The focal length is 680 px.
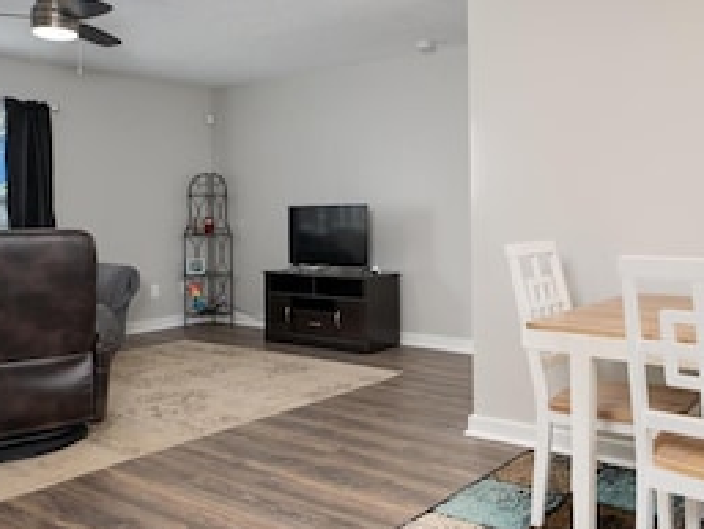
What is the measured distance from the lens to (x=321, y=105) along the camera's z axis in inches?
245

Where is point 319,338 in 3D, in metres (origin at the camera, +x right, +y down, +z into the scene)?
(-0.21, 0.58, 5.71)

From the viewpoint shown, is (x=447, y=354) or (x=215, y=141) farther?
(x=215, y=141)

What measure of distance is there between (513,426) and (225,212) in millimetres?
4697

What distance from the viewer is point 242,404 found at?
13.4 feet

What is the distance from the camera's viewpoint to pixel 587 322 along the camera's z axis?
6.71 ft

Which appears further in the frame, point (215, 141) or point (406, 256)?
point (215, 141)

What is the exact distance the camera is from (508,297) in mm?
3177

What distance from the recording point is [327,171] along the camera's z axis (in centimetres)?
624

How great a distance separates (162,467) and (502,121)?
2158 mm

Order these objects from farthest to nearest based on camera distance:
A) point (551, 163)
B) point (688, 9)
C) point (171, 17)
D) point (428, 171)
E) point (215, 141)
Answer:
point (215, 141) > point (428, 171) > point (171, 17) > point (551, 163) > point (688, 9)

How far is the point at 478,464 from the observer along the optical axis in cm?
297

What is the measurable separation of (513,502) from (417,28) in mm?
3359

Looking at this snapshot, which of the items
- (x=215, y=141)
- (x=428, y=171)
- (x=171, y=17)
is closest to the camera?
(x=171, y=17)

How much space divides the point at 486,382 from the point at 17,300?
7.05ft

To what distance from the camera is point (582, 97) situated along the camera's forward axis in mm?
2882

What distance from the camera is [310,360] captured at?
5.20 metres

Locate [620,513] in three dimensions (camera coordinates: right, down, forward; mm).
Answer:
(987, 894, 2429)

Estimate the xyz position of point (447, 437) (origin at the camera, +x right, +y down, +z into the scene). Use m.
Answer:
(0.49, 0.82, 3.33)

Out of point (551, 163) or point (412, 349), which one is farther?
point (412, 349)

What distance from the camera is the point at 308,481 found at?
115 inches

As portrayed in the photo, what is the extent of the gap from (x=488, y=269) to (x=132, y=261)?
4366 mm

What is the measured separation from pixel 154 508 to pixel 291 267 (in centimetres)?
352
